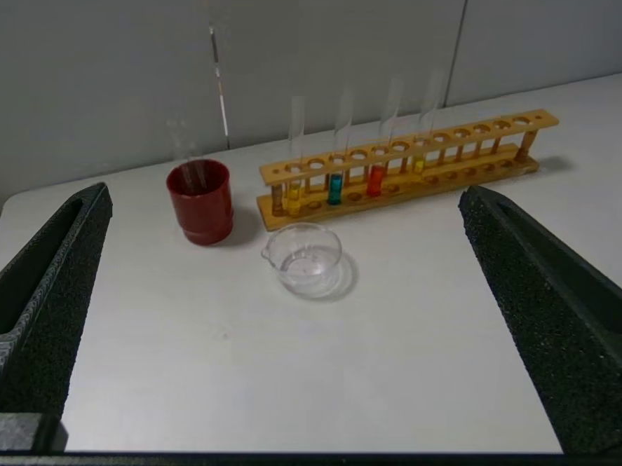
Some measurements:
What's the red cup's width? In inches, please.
3 inches
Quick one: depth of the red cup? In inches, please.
24 inches
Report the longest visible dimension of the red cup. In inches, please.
4 inches
